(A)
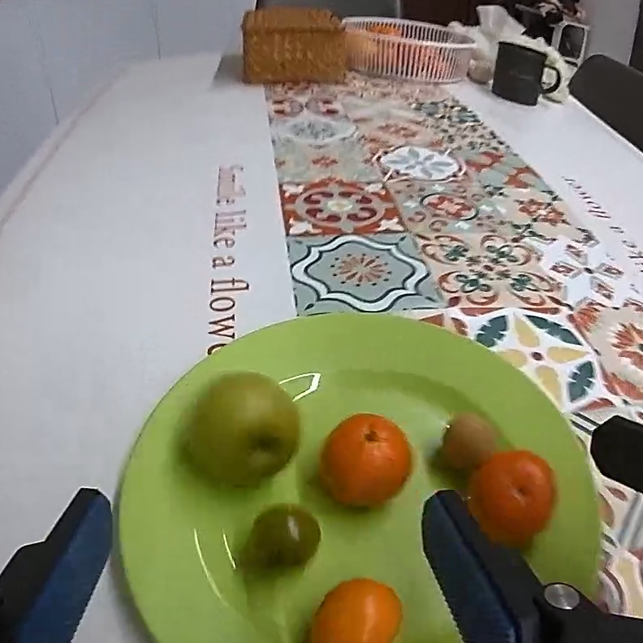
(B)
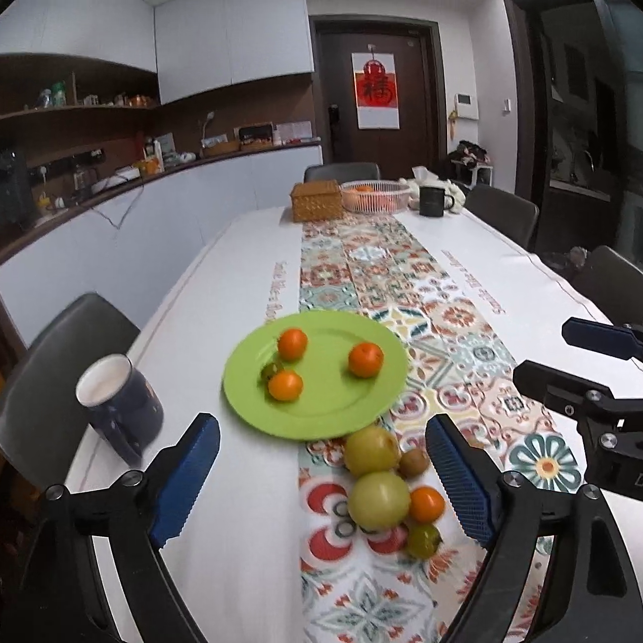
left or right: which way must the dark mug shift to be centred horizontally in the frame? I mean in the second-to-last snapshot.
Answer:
left
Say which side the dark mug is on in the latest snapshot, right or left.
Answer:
left
